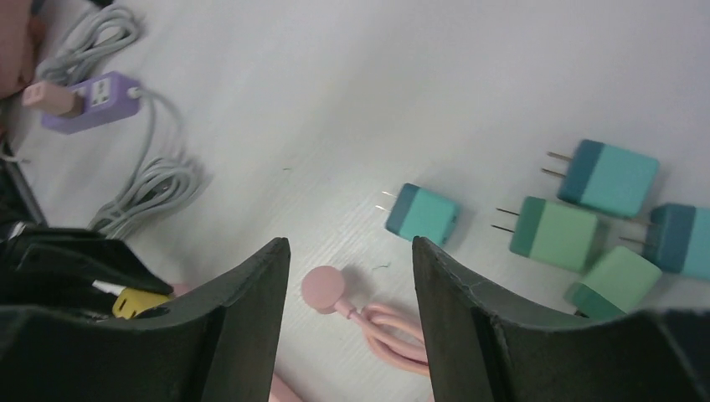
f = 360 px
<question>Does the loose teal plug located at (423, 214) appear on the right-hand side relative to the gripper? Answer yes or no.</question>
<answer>Yes</answer>
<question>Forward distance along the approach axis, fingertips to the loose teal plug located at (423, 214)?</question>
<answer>83 millimetres forward.</answer>
